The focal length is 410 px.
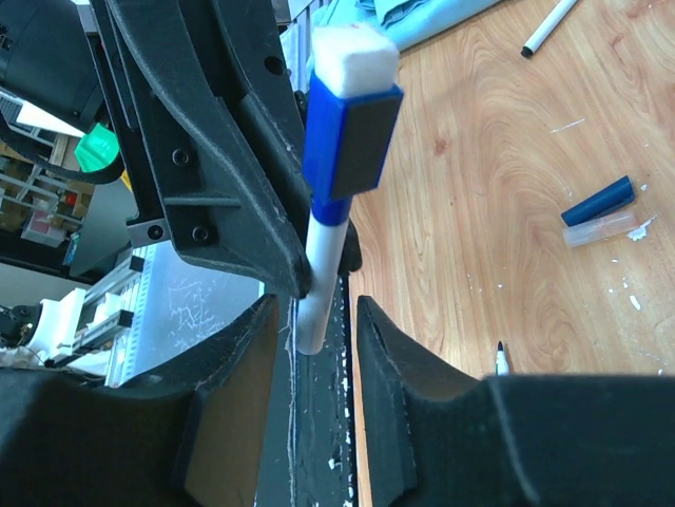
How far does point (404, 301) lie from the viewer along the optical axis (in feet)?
1.114

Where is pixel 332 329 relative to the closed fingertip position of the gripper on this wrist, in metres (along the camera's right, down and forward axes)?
(0.005, 0.054, 0.238)

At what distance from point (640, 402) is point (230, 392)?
6.4 centimetres

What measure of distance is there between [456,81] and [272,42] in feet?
0.930

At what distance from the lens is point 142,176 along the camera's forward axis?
6.56 inches

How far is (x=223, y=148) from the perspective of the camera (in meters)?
0.118

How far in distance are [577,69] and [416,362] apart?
310 millimetres

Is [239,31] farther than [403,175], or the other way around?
[403,175]

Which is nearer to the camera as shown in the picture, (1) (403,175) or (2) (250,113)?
(2) (250,113)

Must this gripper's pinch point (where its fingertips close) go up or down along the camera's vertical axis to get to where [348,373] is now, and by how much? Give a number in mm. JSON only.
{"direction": "down", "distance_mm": 87}

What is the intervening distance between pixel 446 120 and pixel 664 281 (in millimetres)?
216

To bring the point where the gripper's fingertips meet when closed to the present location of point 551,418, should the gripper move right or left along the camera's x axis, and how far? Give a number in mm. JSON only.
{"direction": "right", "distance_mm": 23}

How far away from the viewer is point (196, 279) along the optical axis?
614mm

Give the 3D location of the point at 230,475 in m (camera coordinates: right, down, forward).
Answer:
(-0.020, 0.043, 0.078)

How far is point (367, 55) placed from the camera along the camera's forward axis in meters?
0.062

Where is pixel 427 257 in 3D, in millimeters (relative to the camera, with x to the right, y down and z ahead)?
(77, 5, 338)

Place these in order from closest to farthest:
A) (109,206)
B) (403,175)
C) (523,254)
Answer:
(523,254) < (403,175) < (109,206)

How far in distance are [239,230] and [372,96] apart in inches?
3.00

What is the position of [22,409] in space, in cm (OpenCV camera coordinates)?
(-2.5, 1.3, 3.2)

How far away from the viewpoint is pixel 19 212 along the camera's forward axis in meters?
4.049

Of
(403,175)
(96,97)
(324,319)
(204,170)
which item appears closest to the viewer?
(324,319)

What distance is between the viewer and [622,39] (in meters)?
0.282

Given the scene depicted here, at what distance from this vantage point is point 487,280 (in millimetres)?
294

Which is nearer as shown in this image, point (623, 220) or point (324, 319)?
point (324, 319)

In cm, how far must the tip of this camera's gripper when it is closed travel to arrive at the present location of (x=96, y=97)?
15.8

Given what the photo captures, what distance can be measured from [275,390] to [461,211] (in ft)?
0.809

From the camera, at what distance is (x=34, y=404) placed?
1.29 inches
